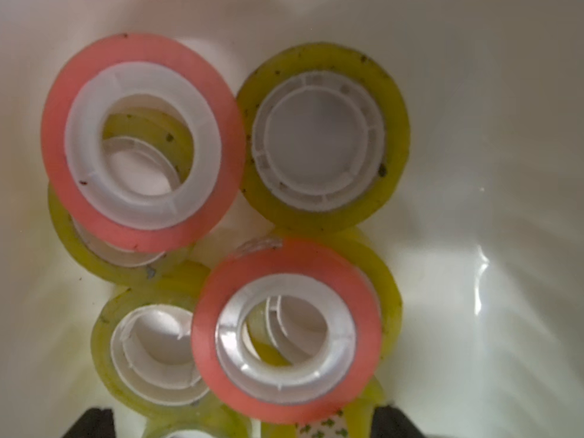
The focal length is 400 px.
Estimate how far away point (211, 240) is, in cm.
12.8
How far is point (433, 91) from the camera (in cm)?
11.9
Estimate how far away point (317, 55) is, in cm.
10.3
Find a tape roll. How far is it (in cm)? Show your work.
Position in the image: (322, 105)
Edges: (247, 142), (410, 133)
Size in the image = √((410 − 247)² + (142 − 133)²) = 163 px
Actual size ≈ 4.5 cm
Depth = focal length × actual size ÷ size in the image = 400 × 4.5 ÷ 163 = 11.0 cm
